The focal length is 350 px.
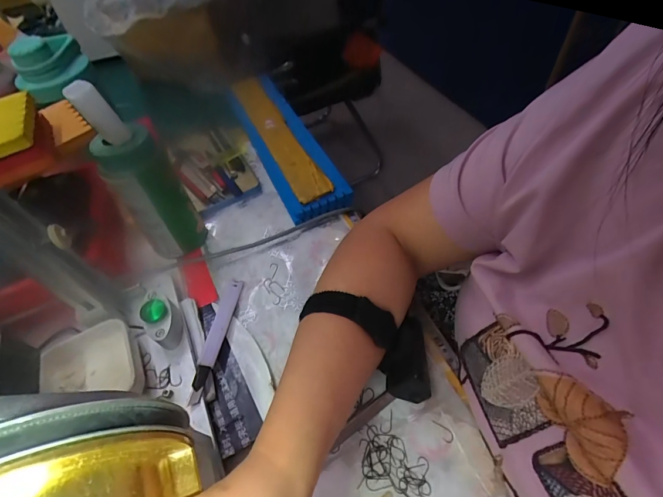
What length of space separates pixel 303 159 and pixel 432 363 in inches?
11.34

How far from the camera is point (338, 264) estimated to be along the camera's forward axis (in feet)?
0.970

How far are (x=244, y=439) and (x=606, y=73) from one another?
1.171 ft

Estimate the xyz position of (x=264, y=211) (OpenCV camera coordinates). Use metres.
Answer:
(-0.087, -0.048, 0.457)

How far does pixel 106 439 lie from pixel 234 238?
318 millimetres

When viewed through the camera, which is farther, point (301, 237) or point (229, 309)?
point (301, 237)

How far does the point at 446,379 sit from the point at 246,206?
1.030 ft

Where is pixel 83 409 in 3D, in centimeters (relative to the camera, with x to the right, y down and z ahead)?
(-10.4, 6.7, 14.7)

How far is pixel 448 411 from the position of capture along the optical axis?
0.302m

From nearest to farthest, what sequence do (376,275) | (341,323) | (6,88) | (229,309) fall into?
(341,323) → (376,275) → (229,309) → (6,88)

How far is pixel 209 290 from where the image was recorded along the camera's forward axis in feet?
1.302

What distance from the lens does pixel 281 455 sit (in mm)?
185

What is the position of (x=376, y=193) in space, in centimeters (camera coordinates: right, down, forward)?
(17.3, -21.1, 134.1)

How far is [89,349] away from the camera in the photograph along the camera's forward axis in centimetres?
33.1

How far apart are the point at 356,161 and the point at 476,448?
1051 millimetres

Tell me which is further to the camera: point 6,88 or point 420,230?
point 6,88

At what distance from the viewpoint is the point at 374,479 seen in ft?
0.905

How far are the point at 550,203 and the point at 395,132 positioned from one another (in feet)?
3.323

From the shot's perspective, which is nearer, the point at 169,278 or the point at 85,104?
the point at 85,104

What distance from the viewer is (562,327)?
0.225 metres

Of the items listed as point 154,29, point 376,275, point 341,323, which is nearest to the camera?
point 341,323

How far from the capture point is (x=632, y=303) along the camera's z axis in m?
0.191

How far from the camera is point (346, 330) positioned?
0.253m
